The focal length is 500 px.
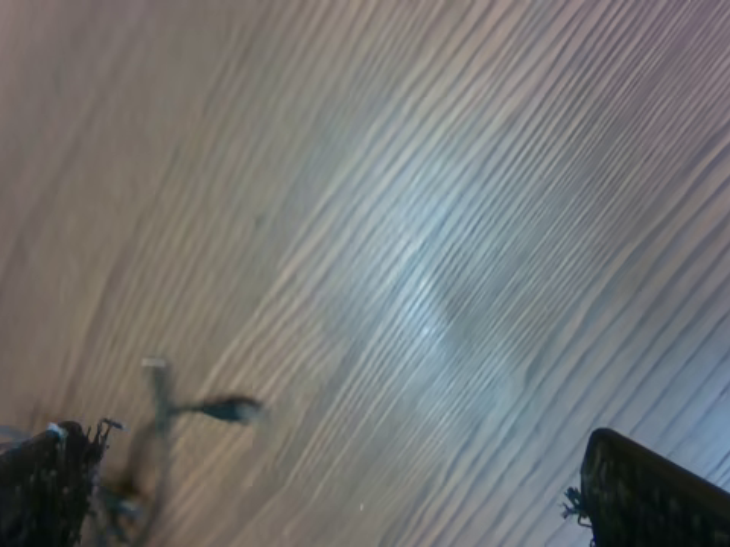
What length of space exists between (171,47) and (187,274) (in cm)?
16.8

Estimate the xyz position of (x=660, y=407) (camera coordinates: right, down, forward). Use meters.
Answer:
(0.160, 0.073, 0.273)

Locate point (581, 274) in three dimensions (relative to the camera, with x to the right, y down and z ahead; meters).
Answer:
(0.121, 0.000, 0.281)

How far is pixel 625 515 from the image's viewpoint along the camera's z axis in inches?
3.31

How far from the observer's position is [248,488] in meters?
0.35

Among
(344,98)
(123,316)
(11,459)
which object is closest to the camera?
(11,459)

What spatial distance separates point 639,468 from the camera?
0.08 m

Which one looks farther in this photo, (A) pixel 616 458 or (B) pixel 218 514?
(B) pixel 218 514

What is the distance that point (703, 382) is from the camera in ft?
0.87

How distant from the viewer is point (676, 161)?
26.5 cm

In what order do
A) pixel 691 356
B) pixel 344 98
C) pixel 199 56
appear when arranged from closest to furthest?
1. pixel 691 356
2. pixel 344 98
3. pixel 199 56

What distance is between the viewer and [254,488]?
0.35 m

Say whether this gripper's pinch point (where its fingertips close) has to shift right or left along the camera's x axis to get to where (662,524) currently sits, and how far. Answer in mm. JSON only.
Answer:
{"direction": "right", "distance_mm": 49}

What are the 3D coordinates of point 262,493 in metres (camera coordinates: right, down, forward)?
(-0.074, 0.157, 0.350)

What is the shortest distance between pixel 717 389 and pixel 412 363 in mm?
162

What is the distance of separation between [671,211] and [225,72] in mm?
293

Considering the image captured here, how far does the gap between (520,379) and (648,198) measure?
0.12 metres

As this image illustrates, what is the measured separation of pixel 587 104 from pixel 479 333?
0.469ft

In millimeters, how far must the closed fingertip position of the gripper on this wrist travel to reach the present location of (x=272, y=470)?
279

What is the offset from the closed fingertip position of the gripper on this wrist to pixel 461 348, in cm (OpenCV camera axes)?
(6.2, 1.1, 20.8)

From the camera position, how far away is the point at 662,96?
0.871 ft

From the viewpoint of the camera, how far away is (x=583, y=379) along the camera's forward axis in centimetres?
28.4

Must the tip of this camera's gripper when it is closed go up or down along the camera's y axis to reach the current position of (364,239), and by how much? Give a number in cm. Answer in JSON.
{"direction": "up", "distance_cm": 5.6}

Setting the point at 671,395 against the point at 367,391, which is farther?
the point at 367,391

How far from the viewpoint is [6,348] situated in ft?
1.38

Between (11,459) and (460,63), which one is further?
(460,63)

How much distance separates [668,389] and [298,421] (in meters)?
0.22
